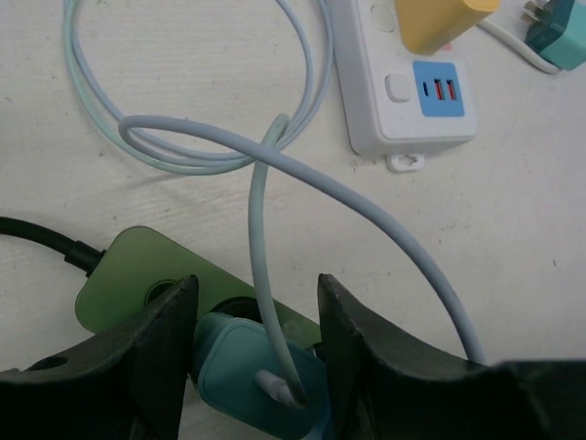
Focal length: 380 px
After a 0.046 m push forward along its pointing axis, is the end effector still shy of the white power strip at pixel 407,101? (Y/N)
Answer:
Y.
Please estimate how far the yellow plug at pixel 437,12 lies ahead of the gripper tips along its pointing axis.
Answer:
Around 0.125 m.
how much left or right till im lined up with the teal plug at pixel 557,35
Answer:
0.221 m right.
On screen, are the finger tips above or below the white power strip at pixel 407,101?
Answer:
Below.
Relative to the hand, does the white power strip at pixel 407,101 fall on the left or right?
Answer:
Right.
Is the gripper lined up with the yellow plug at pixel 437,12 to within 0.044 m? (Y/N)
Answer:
N.
